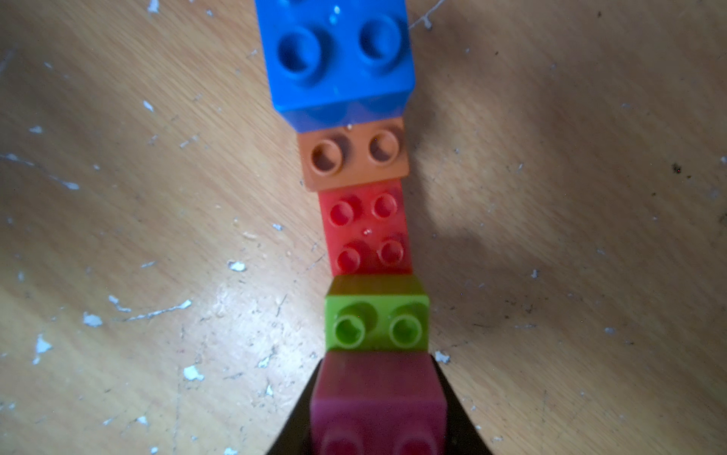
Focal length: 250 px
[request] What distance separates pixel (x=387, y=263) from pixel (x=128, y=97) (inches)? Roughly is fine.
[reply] I'd say 5 in.
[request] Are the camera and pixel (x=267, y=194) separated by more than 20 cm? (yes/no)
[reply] No
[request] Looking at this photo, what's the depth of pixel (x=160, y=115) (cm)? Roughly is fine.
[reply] 11 cm from the camera.
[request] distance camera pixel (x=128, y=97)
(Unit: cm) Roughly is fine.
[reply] Roughly 11 cm from the viewpoint.
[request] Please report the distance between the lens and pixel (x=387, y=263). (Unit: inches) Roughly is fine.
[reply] Somewhere near 4 in.
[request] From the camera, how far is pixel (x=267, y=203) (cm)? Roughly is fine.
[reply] About 11 cm.
